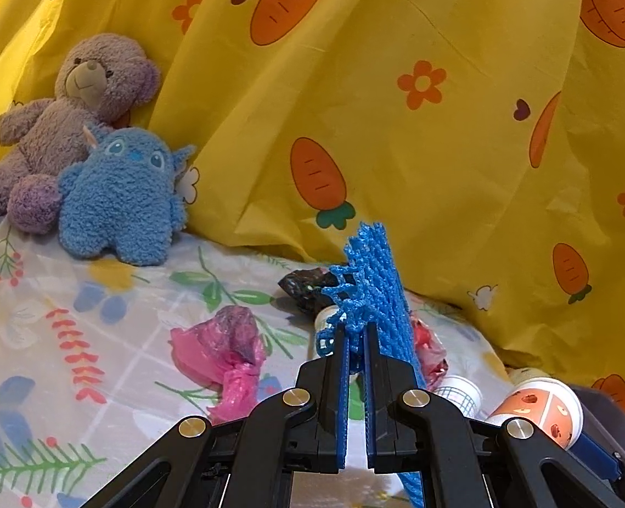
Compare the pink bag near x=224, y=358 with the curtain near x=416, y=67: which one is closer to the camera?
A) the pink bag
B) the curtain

A

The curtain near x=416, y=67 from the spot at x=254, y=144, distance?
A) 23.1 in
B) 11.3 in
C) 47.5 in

B

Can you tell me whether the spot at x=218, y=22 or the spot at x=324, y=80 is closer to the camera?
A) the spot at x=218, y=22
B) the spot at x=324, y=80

A

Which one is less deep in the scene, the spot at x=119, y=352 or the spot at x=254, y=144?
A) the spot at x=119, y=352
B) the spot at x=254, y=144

A

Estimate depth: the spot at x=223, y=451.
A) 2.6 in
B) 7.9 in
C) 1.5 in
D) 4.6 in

A

